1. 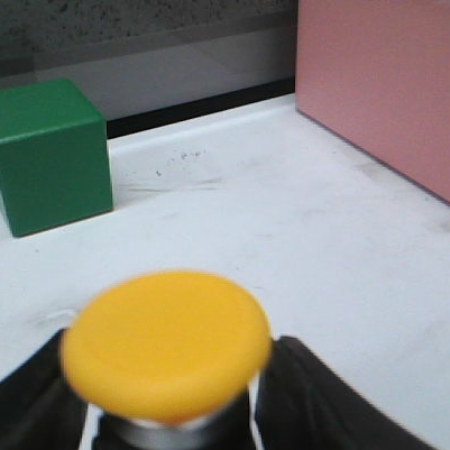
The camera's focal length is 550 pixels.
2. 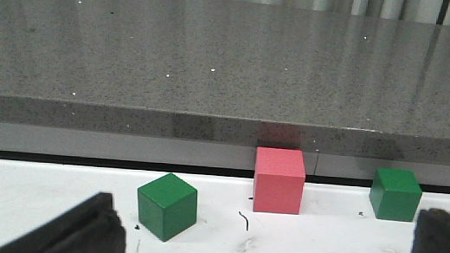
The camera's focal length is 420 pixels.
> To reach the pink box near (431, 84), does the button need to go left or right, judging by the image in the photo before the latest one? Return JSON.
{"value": "right"}
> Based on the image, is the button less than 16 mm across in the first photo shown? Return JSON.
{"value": false}
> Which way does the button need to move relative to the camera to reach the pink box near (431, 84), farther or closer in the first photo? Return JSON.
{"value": "farther"}
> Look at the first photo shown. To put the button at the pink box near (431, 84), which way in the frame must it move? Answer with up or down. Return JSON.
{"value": "up"}
